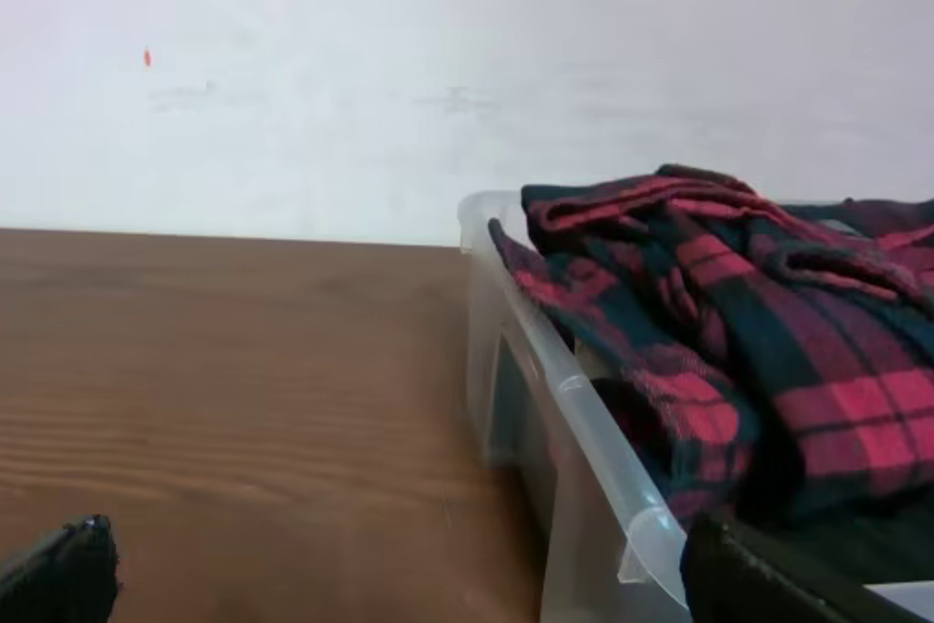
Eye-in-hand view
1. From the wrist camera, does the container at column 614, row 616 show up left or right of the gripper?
Right.
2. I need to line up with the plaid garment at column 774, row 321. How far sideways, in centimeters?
13.2 centimeters to the right.
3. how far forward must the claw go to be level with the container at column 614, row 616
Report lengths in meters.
0.075 meters.
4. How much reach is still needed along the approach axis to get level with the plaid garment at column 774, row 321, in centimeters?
11.1 centimeters.
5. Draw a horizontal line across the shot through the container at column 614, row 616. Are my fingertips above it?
Yes.
